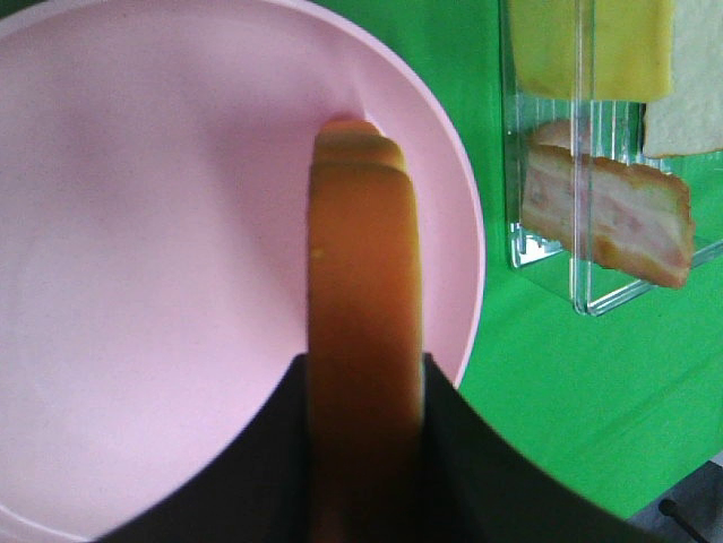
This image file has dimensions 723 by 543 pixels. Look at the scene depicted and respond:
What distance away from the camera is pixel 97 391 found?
187mm

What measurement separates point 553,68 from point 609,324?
7.08 inches

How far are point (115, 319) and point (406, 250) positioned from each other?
0.130 metres

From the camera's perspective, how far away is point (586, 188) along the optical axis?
22.1 cm

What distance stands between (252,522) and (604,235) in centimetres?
19.7

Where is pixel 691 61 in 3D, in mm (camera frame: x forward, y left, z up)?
(272, -161, 103)

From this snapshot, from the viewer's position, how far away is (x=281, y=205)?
0.656ft

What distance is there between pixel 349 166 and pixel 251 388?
0.472 ft

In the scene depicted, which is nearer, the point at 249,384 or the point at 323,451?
the point at 323,451

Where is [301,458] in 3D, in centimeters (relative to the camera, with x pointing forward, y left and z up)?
(8.7, 0.9, -2.9)

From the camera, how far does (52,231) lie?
0.533ft

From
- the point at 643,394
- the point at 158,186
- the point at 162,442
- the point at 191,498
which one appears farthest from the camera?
the point at 643,394

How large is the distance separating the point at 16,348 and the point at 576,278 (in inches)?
8.19

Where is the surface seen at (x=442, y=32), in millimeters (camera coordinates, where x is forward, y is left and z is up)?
(225, -33, 98)

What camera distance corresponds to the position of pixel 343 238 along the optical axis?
8.5 centimetres

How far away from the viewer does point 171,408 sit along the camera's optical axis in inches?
7.91

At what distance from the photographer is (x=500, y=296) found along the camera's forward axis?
0.937ft

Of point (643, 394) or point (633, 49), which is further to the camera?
point (643, 394)

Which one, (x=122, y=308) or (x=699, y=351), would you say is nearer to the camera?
(x=122, y=308)

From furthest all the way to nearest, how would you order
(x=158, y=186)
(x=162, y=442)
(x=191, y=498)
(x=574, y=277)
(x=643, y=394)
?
(x=643, y=394) → (x=574, y=277) → (x=162, y=442) → (x=158, y=186) → (x=191, y=498)

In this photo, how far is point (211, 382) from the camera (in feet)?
0.670

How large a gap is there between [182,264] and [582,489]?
316 mm

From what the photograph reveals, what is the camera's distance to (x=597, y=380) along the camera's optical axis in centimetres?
35.3
